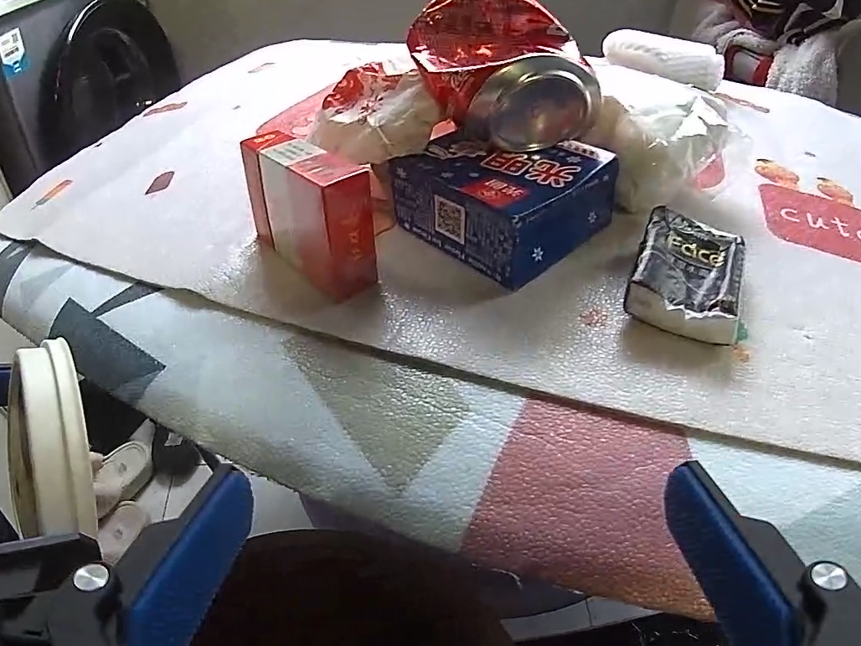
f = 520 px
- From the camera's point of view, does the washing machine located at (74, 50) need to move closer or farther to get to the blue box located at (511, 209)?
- closer
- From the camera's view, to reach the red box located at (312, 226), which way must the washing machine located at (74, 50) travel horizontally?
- right
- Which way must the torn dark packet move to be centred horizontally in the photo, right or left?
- left
